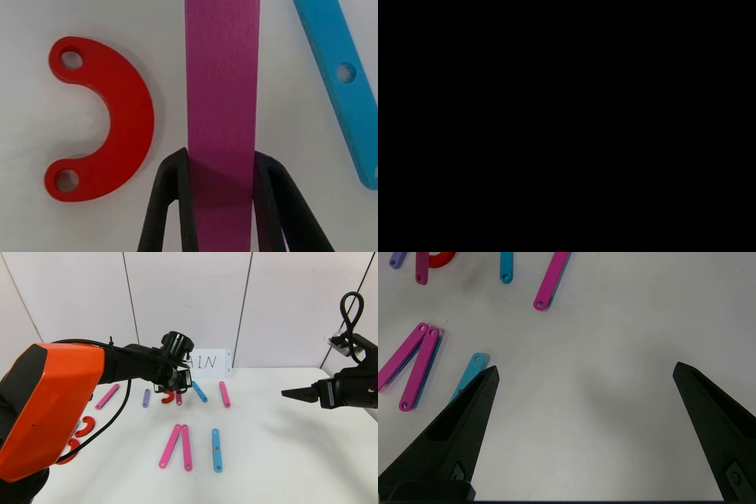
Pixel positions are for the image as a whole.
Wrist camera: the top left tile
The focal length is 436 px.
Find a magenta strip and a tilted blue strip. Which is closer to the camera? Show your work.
Magenta strip: at (222, 79), depth ≈ 11.2 cm
Tilted blue strip: at (343, 69), depth ≈ 20.6 cm
Depths: 11.2 < 20.6
Closer to the camera: magenta strip
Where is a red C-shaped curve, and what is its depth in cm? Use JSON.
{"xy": [133, 119], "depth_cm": 18.5}
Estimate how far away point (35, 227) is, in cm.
18.3
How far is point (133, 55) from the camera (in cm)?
19.2
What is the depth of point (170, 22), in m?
0.195
